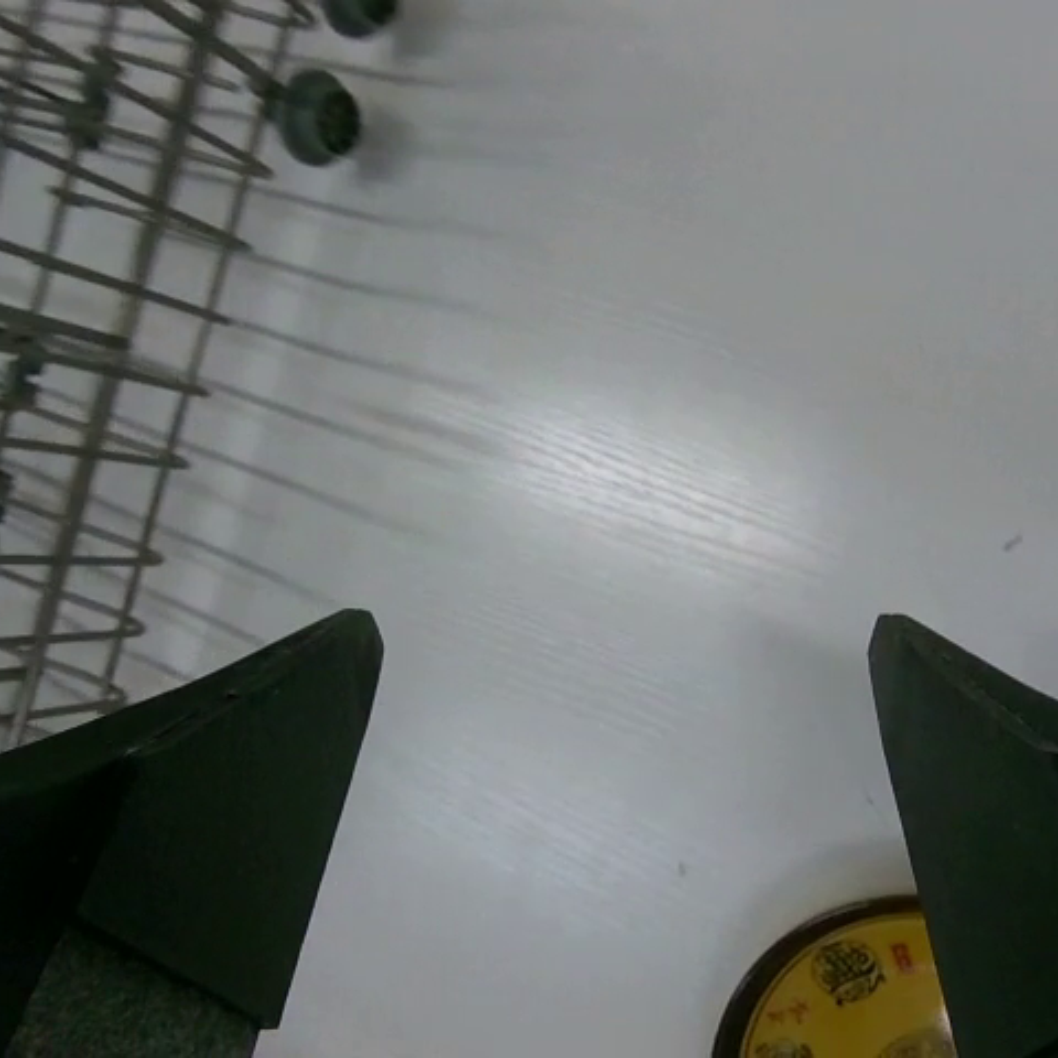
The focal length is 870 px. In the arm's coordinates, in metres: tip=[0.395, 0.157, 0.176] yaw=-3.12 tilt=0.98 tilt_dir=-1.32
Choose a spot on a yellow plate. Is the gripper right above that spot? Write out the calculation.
Yellow plate: pixel (847, 986)
Spot straight below the gripper: (785, 612)
Gap right in the image ≈ 0.020 m
Gap up in the image ≈ -0.123 m
Image right, in the arm's axes = (cos(yaw), sin(yaw)) = (cos(-3.12), sin(-3.12)) = (-1.000, -0.022)
Image up, in the arm's axes = (-sin(yaw), cos(yaw)) = (0.022, -1.000)
Move = gap right × image right + gap up × image up = 0.020 × (-1.000, -0.022) + (-0.123) × (0.022, -1.000) = (-0.023, 0.123) m
New position = tip + move = (0.395, 0.157) + (-0.023, 0.123) = (0.372, 0.280) m
Length of the move = √((-0.023)² + 0.123²) = 0.125 m
Lined up (within 0.02 m)? 0.125 ≥ 0.02, so no
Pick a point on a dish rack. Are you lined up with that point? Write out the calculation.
Dish rack: pixel (78, 258)
Spot straight below the gripper: (785, 612)
Gap right in the image ≈ -0.337 m
Gap up in the image ≈ 0.162 m
Image right, in the arm's axes = (cos(yaw), sin(yaw)) = (cos(-3.12), sin(-3.12)) = (-1.000, -0.022)
Image up, in the arm's axes = (-sin(yaw), cos(yaw)) = (0.022, -1.000)
Move = gap right × image right + gap up × image up = -0.337 × (-1.000, -0.022) + 0.162 × (0.022, -1.000) = (0.341, -0.155) m
New position = tip + move = (0.395, 0.157) + (0.341, -0.155) = (0.736, 0.002) m
Length of the move = √(0.341² + (-0.155)²) = 0.375 m
Lined up (within 0.02 m)? 0.375 ≥ 0.02, so no
